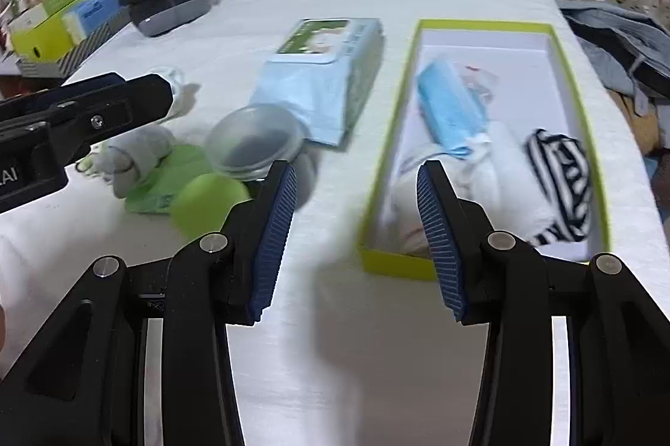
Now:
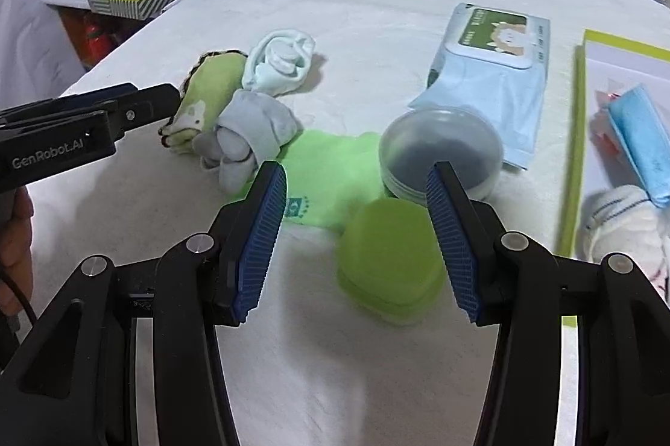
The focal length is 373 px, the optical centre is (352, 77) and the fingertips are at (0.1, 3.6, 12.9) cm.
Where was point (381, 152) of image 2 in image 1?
[208, 148]
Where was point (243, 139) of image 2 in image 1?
[127, 154]
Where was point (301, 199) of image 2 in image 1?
[172, 195]
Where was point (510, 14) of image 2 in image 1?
[335, 20]
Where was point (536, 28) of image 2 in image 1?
[356, 27]
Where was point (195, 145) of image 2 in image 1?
[96, 166]
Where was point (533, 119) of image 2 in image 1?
[339, 103]
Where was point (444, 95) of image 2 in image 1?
[262, 96]
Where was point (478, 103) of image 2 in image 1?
[293, 97]
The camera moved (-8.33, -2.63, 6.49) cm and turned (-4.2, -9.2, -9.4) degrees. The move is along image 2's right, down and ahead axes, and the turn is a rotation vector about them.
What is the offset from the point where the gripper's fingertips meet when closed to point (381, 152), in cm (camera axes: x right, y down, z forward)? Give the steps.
Match in image 1: (208, 148)
Lens distortion: too large to triangulate
Estimated depth ~ 20.1 cm
Right of the camera = (x - centre x) * depth / focal length = (381 - 352) * 20.1 / 373 = 1.6 cm
Down from the camera = (y - centre y) * depth / focal length = (152 - 77) * 20.1 / 373 = 4.0 cm
Offset = (right, down, depth) - fingertips = (1.6, 4.0, 20.1) - (0.1, 3.6, 12.9) = (1.5, 0.4, 7.2) cm
Is that point where the fingertips would close? no
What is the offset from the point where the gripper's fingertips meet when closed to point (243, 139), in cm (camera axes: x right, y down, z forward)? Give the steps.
Match in image 1: (127, 154)
Lens distortion: too large to triangulate
Estimated depth ~ 23.9 cm
Right of the camera ~ -7.3 cm
Down from the camera ~ 4.1 cm
Offset = (right, down, depth) - fingertips = (-7.3, 4.1, 23.9) - (0.1, 3.6, 12.9) = (-7.4, 0.5, 11.0) cm
Is that point where the fingertips would close? no
